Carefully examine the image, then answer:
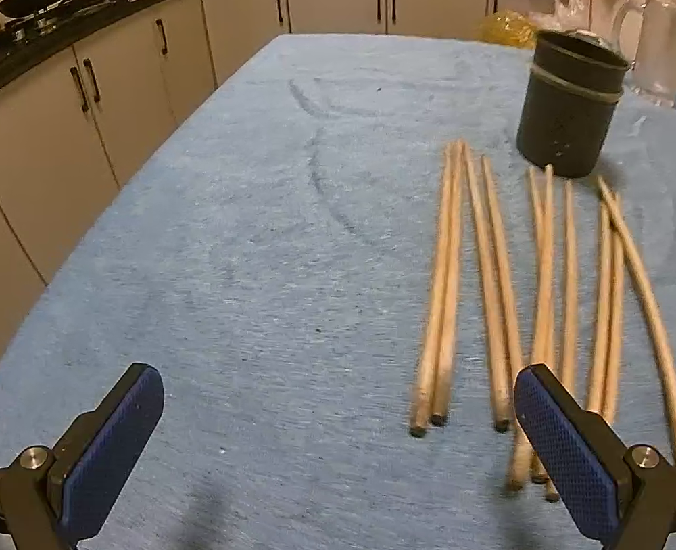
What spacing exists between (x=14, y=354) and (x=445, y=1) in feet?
4.99

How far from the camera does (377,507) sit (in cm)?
13.7

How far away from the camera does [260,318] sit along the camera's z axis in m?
0.20

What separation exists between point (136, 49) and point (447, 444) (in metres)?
1.29

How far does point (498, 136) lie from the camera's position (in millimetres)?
328

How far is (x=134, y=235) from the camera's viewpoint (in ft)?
0.82

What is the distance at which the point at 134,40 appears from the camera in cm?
98.2

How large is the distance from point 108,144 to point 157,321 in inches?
40.29

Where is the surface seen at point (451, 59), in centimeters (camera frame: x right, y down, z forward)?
(15.0, -28.1, 48.1)

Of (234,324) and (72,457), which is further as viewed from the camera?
(234,324)

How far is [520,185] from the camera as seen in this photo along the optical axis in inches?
10.89

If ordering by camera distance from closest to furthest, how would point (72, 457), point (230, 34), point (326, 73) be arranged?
point (72, 457) < point (326, 73) < point (230, 34)

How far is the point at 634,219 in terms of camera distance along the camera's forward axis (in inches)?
9.80

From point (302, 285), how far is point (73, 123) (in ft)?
3.14

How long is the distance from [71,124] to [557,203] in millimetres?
1037

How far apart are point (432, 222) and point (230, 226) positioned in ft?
0.41

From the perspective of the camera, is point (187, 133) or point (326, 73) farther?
point (326, 73)

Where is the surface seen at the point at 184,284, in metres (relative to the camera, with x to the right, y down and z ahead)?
(-0.084, 0.006, 0.218)

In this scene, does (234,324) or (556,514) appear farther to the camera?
(234,324)

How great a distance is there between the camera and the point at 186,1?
1.18m

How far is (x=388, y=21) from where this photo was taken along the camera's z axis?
1281 millimetres

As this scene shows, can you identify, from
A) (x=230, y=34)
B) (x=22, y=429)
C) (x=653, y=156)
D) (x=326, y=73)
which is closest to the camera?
(x=22, y=429)

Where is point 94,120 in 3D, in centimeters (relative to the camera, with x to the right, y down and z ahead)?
(-64.5, -39.5, 90.4)
